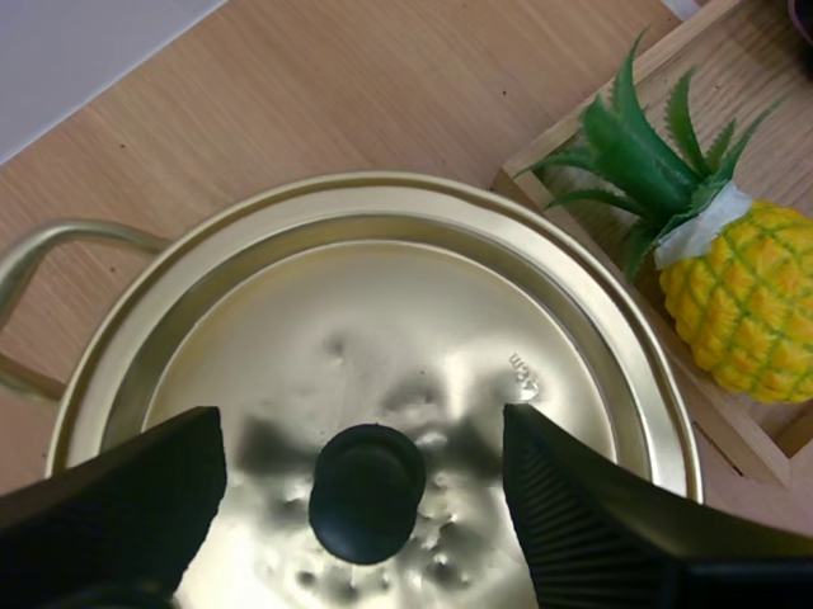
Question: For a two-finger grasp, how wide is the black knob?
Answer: 2 centimetres

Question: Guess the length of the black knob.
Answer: 3 centimetres

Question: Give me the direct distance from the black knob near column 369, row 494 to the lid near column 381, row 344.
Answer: 4 centimetres

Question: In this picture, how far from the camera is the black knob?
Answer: 10 centimetres

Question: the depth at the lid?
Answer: 14 centimetres

